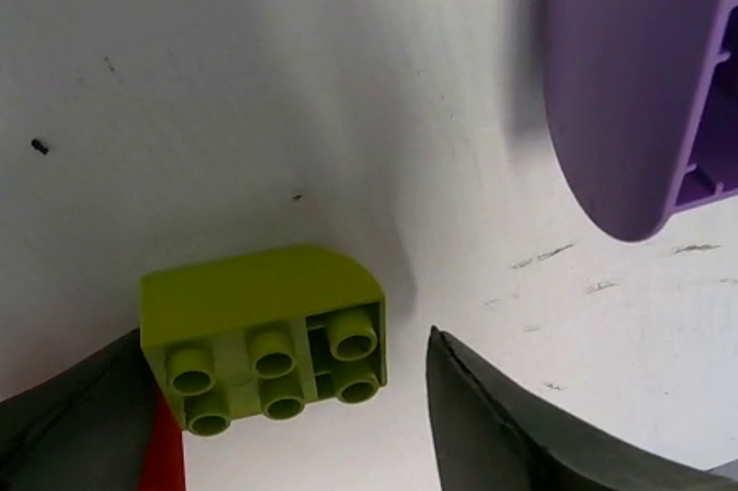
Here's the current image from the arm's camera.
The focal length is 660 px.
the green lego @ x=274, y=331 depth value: 123 millimeters.
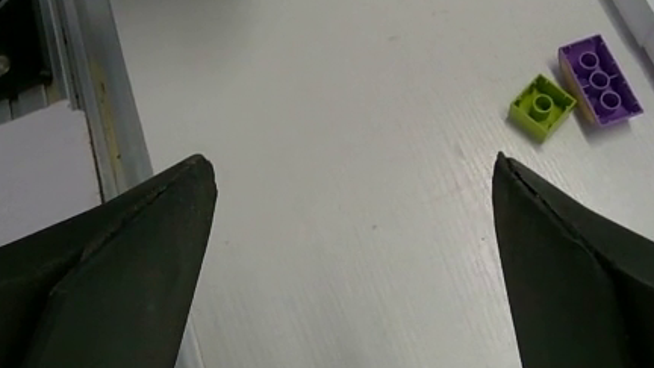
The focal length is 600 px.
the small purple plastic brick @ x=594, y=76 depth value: 410 millimeters.
